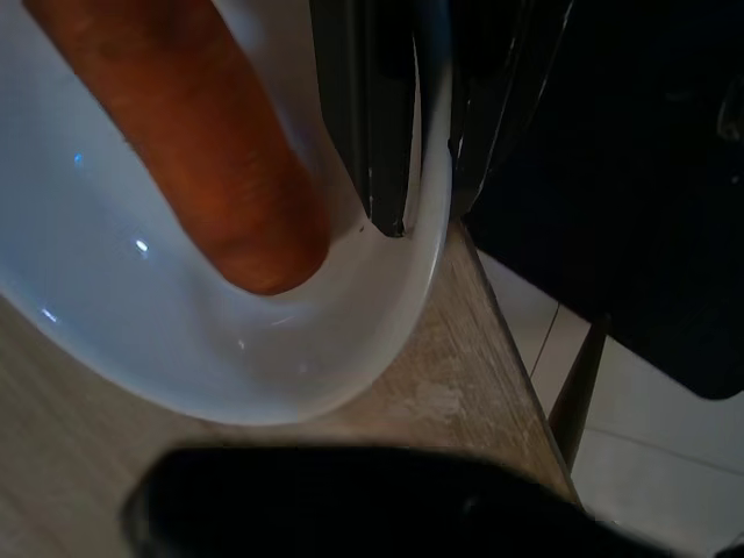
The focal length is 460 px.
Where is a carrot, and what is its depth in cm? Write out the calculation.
Position in the image: (221, 150)
Edge pixels: (139, 158), (257, 75)
Size in pixels = sqrt((257 - 139)**2 + (158 - 75)**2) = 144 px
True size ~ 3.8 cm
Distance = focal length * true size / size in pixels = 460 * 3.8 / 144 = 12.1 cm
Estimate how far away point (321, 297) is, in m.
0.140
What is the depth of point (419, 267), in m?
0.086
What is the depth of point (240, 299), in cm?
15.4
